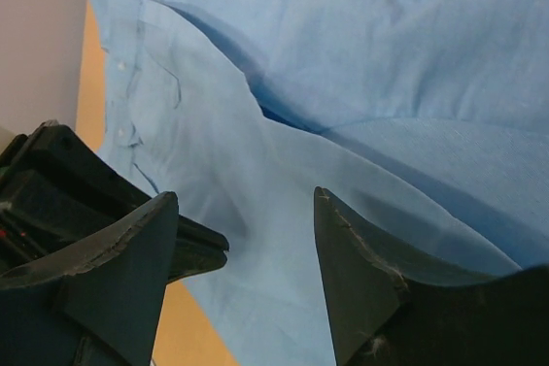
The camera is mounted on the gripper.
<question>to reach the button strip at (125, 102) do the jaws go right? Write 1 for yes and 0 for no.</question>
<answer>0</answer>
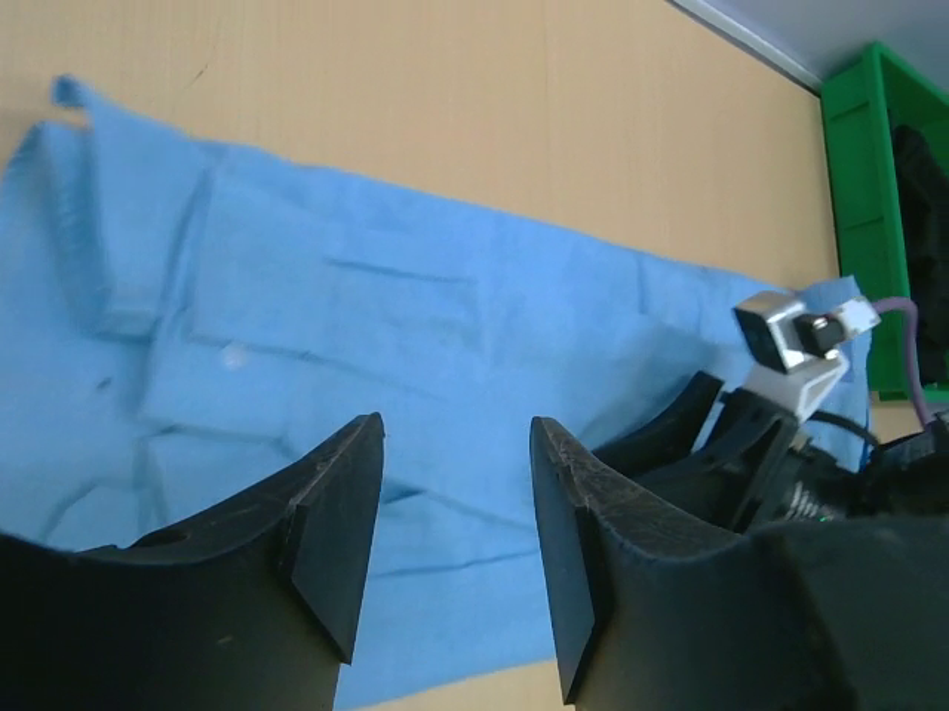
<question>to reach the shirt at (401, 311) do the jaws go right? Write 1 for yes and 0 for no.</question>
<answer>0</answer>
